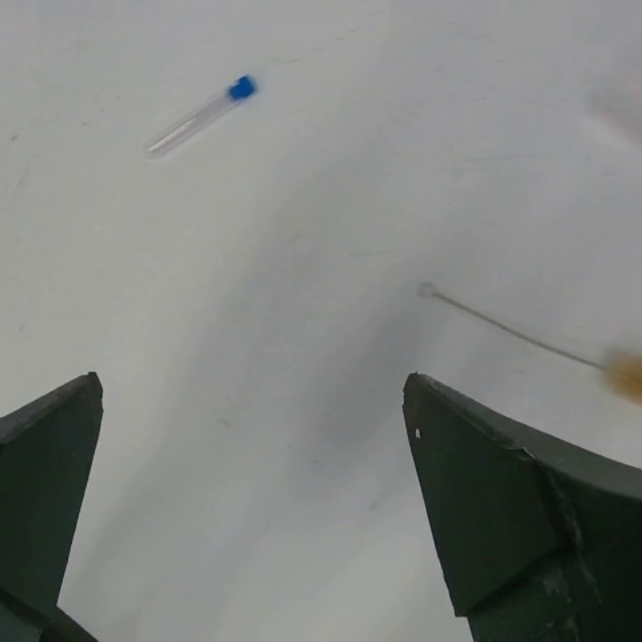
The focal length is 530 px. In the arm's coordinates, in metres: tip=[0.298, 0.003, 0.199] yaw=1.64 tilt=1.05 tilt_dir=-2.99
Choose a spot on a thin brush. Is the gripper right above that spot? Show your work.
Thin brush: pixel (638, 377)
Where the gripper would land: (299, 397)
Offset right in the image ≈ 0.196 m
Offset up in the image ≈ 0.008 m
Image right, in the arm's axes = (cos(yaw), sin(yaw)) = (cos(1.64), sin(1.64)) = (-0.069, 0.998)
Image up, in the arm's axes = (-sin(yaw), cos(yaw)) = (-0.998, -0.069)
Move = offset right × image right + offset up × image up = 0.196 × (-0.069, 0.998) + 0.008 × (-0.998, -0.069) = (-0.022, 0.195) m
Target = tip + move = (0.298, 0.003) + (-0.022, 0.195) = (0.276, 0.198) m
Length of the move = √((-0.022)² + 0.195²) = 0.196 m
Lined up (within 0.02 m)? 0.196 ≥ 0.02, so no
